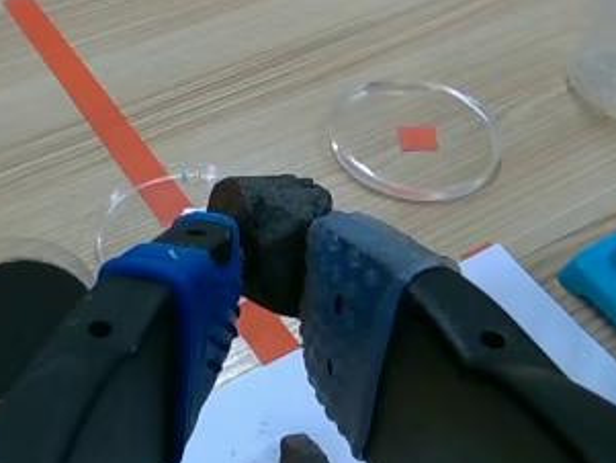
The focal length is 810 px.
Q: The point at (561, 80) vs the point at (457, 408), which is nearer the lens?
A: the point at (457, 408)
Q: The point at (152, 291) and the point at (592, 334): which one is nearer to the camera?
A: the point at (152, 291)
Q: If I'm looking through this camera, how far away is the point at (9, 302) (m)?
A: 0.352 m
Q: The point at (320, 423) or the point at (273, 125), which one's closer?
A: the point at (320, 423)
Q: Kindly provide the distance between the point at (152, 291) and the point at (9, 302). Answer in m.
A: 0.258 m
